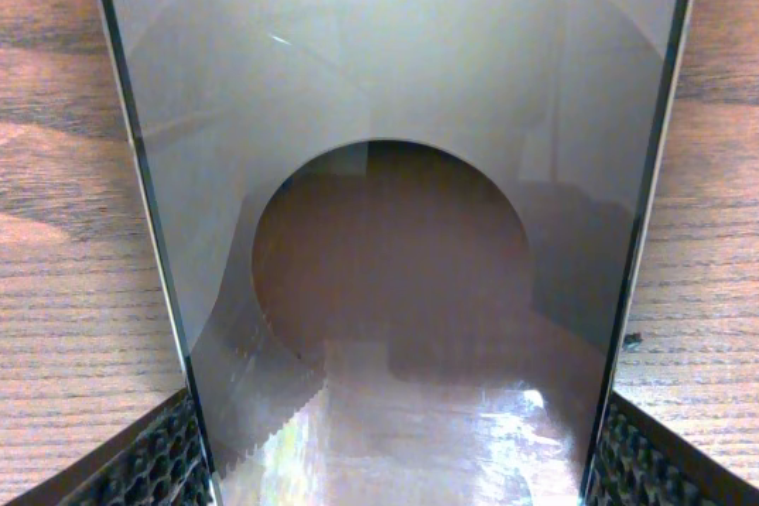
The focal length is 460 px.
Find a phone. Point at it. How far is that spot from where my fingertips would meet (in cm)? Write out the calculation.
Where the fingertips would meet: pixel (406, 415), depth ~ 9.5 cm
Phone: pixel (399, 146), depth ~ 6.8 cm
Ahead = object depth - fingertip depth = 6.8 - 9.5 = -2.7 cm
Right of the fingertips ~ -0.1 cm
Down from the fingertips ~ -4.9 cm
Straight-line distance = sqrt(ahead**2 + right**2 + down**2) = sqrt((-2.7)**2 + (-0.1)**2 + (-4.9)**2) = 5.6 cm
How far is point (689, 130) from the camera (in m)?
0.073
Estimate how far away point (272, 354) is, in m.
0.082
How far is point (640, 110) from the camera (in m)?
0.066
